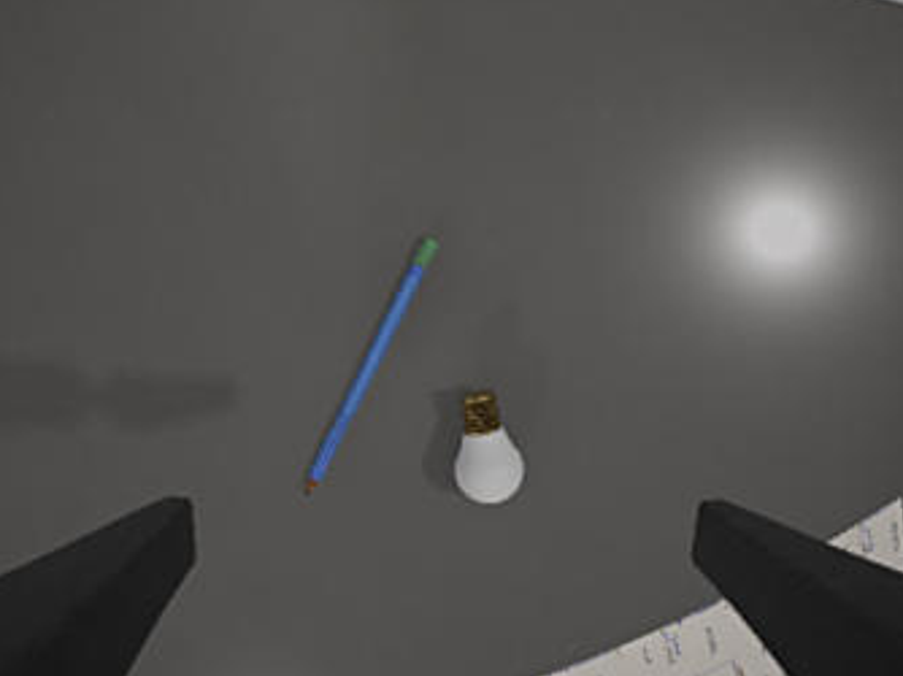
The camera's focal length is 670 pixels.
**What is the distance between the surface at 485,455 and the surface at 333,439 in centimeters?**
7.1

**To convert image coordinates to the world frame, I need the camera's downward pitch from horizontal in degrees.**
81

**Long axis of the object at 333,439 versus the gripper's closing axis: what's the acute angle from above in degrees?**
65

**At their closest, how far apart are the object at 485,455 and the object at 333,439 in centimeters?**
4.0

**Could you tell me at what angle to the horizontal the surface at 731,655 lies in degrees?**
0

